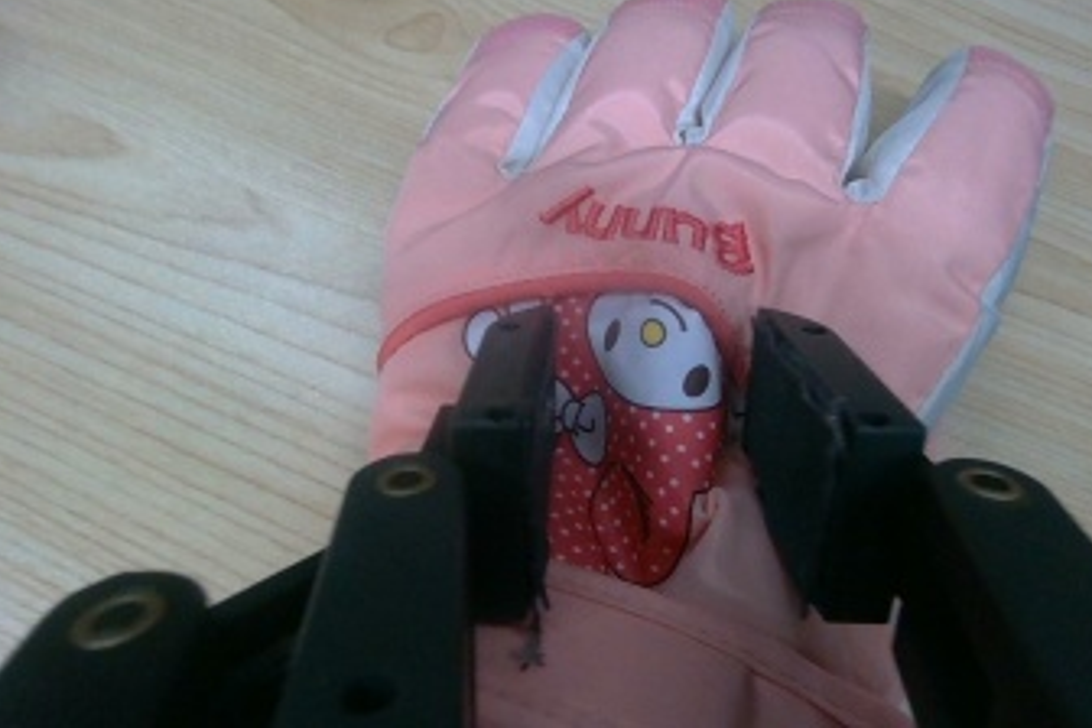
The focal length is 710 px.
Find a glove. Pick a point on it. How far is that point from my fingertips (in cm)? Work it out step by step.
Where the fingertips would meet: pixel (639, 378), depth ≈ 11.2 cm
Glove: pixel (648, 190), depth ≈ 10.6 cm
Forward = object depth - fingertip depth = 10.6 - 11.2 = -0.6 cm
Right of the fingertips ≈ 0.1 cm
Down from the fingertips ≈ -2.9 cm
Total distance = sqrt(forward^2 + right^2 + down^2) = sqrt((-0.6)^2 + 0.1^2 + (-2.9)^2) = 3.0 cm
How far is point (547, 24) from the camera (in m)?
0.14
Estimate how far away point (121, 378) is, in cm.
12.6
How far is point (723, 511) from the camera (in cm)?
9.2
